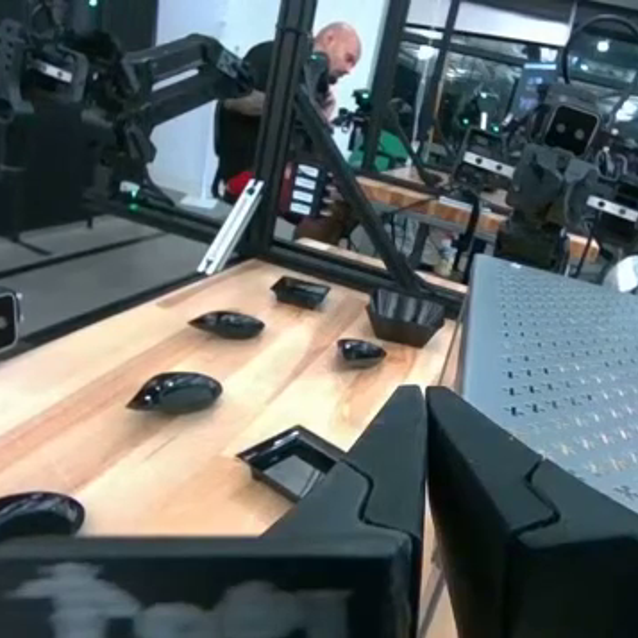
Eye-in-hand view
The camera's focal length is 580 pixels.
Prompt: In order to align with the glossy black teardrop plate @ (176,394), should the arm translate left or right?
Response: left

Prompt: Along the approach direction, how far must the gripper still advance to reach the glossy black teardrop plate @ (176,394), in mm? Leave out the unit.
Response: 280

